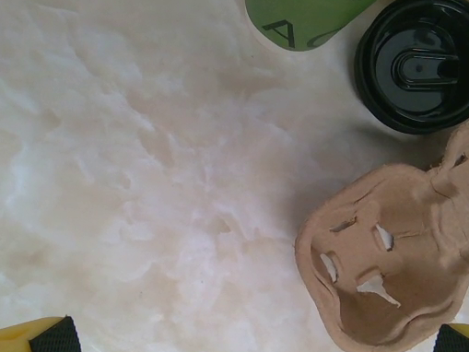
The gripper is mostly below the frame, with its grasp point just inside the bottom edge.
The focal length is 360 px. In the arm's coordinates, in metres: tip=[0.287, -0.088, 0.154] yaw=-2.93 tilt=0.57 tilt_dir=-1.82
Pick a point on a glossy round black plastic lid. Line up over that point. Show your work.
Glossy round black plastic lid: pixel (427, 60)
Where the gripper would land: (195, 270)
Error right in the image ≈ 0.153 m
Error up in the image ≈ 0.143 m
Image right, in the arm's axes = (cos(yaw), sin(yaw)) = (cos(-2.93), sin(-2.93)) = (-0.978, -0.210)
Image up, in the arm's axes = (-sin(yaw), cos(yaw)) = (0.210, -0.978)
Move = error right × image right + error up × image up = 0.153 × (-0.978, -0.210) + 0.143 × (0.210, -0.978) = (-0.120, -0.172) m
Target = tip + move = (0.287, -0.088) + (-0.120, -0.172) = (0.167, -0.260) m
Distance to move = √((-0.120)² + (-0.172)²) = 0.210 m
Lined up to begin with (within 0.02 m)? 0.210 ≥ 0.02, so no
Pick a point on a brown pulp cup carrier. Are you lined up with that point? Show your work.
Brown pulp cup carrier: pixel (402, 230)
Where the gripper would land: (195, 270)
Error right in the image ≈ 0.136 m
Error up in the image ≈ 0.025 m
Image right, in the arm's axes = (cos(yaw), sin(yaw)) = (cos(-2.93), sin(-2.93)) = (-0.978, -0.210)
Image up, in the arm's axes = (-sin(yaw), cos(yaw)) = (0.210, -0.978)
Move = error right × image right + error up × image up = 0.136 × (-0.978, -0.210) + 0.025 × (0.210, -0.978) = (-0.128, -0.053) m
Target = tip + move = (0.287, -0.088) + (-0.128, -0.053) = (0.159, -0.141) m
Distance to move = √((-0.128)² + (-0.053)²) = 0.139 m
Lined up (within 0.02 m)? 0.139 ≥ 0.02, so no
